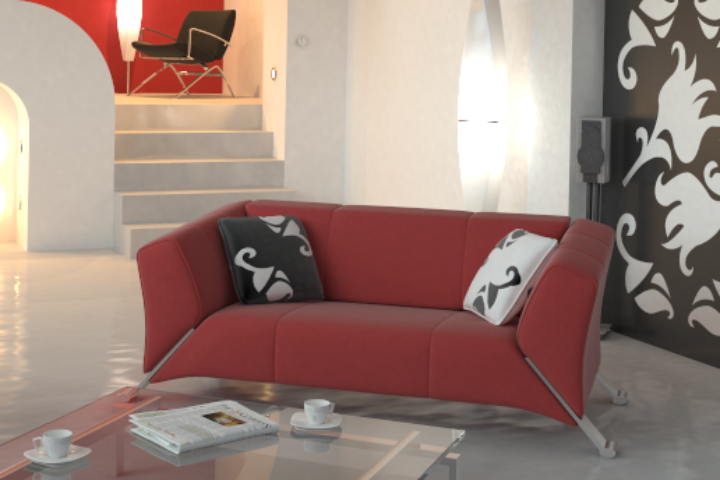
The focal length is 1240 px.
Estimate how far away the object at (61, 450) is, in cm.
335.4
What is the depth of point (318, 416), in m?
3.667
